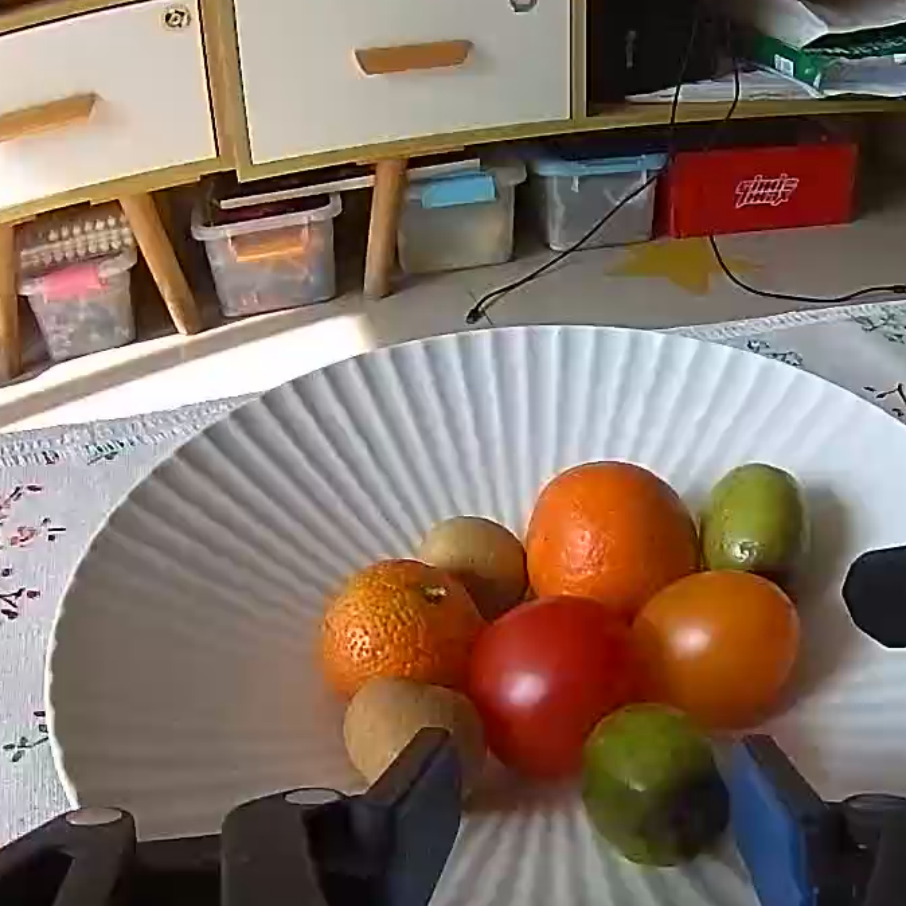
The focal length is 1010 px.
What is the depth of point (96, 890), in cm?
7.7
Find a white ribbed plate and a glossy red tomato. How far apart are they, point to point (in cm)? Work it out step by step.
White ribbed plate: at (188, 695), depth ~ 19.3 cm
Glossy red tomato: at (554, 664), depth ~ 19.1 cm
Offset across the image ~ 7.7 cm
Depth offset = 19.3 - 19.1 = 0.2 cm
Distance = sqrt(offset across the image**2 + depth offset**2) = sqrt(7.7**2 + 0.2**2) = 7.7 cm
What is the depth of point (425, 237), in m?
1.133
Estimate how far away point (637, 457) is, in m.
0.269
